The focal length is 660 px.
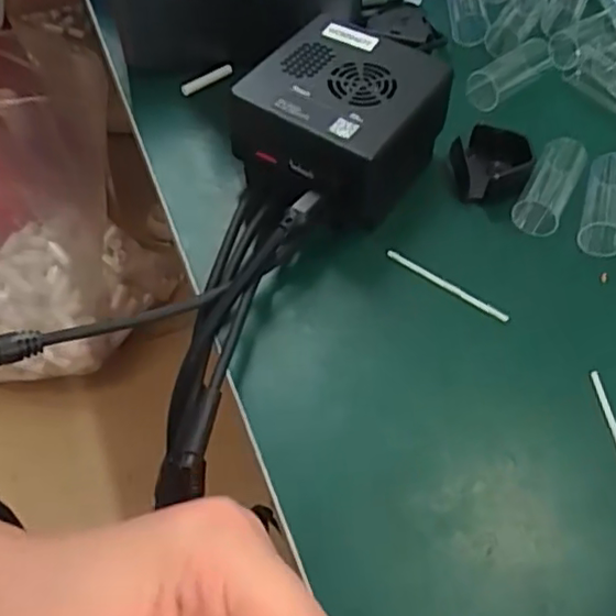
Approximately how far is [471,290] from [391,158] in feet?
0.218

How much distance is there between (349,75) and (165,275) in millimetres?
879

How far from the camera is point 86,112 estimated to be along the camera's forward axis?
3.027 ft

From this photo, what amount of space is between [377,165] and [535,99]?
14.7cm

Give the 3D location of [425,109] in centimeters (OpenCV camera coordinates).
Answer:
(5.2, -8.7, 29.0)

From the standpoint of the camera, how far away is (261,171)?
0.300 m

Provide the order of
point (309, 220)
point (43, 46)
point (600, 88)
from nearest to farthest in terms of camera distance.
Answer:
point (309, 220) → point (600, 88) → point (43, 46)

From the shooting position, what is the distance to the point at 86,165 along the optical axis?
1.019m

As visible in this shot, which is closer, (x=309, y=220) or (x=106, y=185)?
(x=309, y=220)

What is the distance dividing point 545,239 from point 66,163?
0.867m

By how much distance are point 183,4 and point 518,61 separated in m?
0.181

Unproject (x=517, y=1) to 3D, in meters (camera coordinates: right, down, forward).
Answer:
(0.123, -0.179, 0.384)

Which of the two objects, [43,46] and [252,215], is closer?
[252,215]

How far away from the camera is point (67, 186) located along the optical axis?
41.20 inches

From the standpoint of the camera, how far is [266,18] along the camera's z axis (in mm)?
360

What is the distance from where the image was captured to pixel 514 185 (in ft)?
1.017

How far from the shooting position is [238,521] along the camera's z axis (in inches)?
6.38

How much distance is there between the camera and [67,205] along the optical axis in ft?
3.308

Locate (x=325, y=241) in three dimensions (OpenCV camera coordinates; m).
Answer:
(0.008, -0.030, 0.303)

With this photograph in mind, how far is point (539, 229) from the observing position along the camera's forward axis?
11.85 inches

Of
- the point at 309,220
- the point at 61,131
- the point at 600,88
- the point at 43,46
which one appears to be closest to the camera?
the point at 309,220

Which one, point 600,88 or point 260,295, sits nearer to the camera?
point 260,295

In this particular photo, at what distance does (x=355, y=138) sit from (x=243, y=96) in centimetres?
5.2
